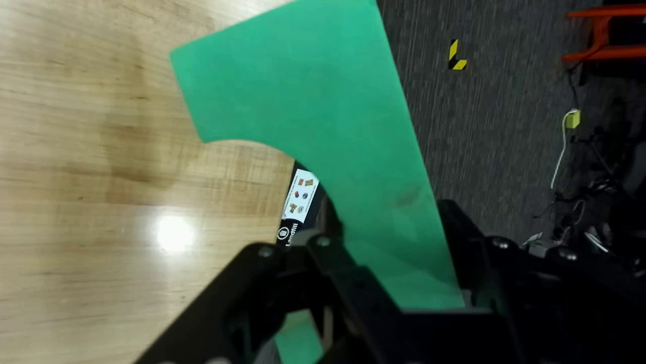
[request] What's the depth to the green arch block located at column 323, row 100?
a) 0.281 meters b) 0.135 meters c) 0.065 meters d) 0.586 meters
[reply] b
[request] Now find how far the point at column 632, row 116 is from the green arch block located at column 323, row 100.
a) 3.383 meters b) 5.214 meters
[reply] b
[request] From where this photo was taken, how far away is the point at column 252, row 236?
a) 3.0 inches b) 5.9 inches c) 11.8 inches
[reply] c
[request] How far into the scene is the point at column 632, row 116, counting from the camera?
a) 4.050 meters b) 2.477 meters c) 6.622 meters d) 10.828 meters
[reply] a
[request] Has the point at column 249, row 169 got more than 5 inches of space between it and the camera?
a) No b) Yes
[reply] b
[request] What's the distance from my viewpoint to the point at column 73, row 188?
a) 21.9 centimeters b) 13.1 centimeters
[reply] a
